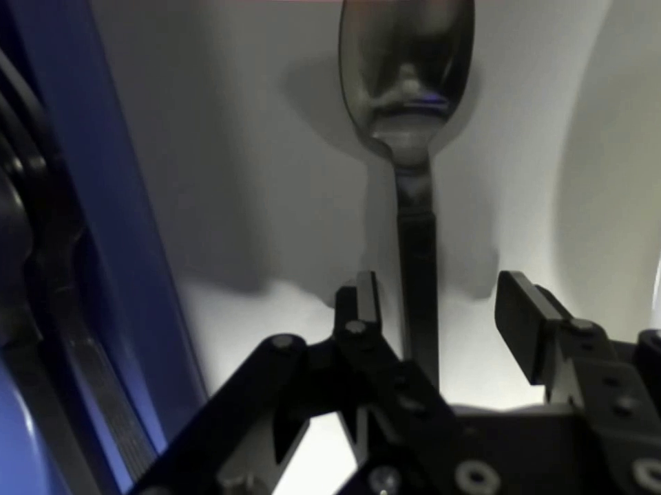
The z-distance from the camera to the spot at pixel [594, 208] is 0.17 metres.
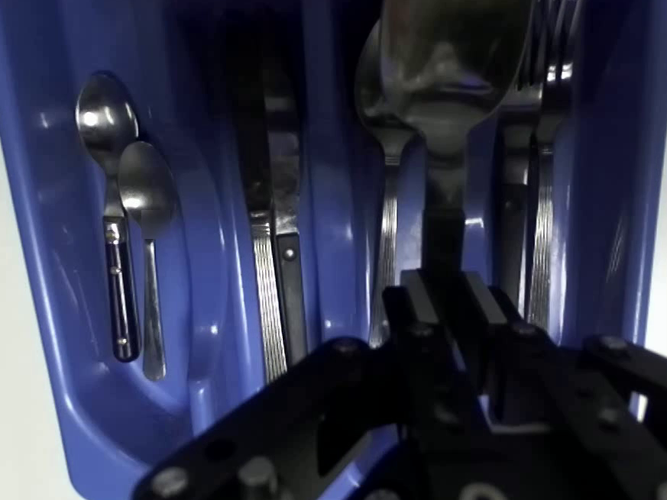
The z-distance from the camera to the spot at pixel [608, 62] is 0.23 metres.
